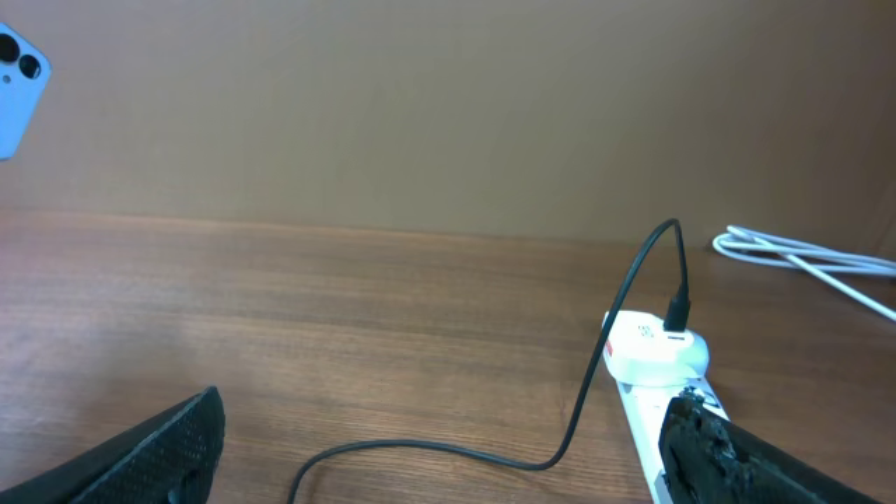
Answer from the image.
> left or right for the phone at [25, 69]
Left
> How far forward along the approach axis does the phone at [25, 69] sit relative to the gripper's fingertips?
19.9 cm
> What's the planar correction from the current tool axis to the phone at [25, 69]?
23.5 cm left, 5.9 cm up
